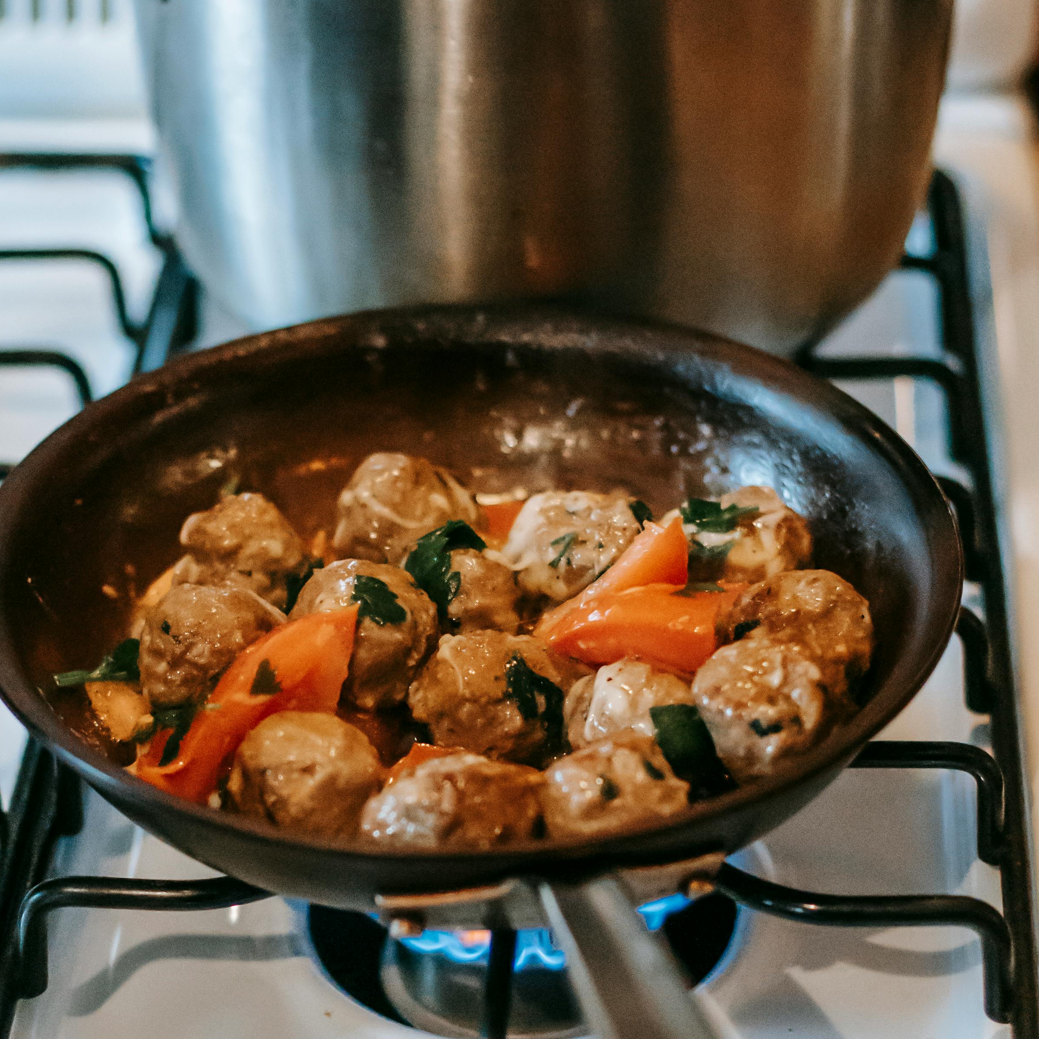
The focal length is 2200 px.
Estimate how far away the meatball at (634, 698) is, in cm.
58.2
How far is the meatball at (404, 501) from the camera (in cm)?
66.1
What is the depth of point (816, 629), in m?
0.588
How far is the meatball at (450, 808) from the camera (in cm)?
53.6
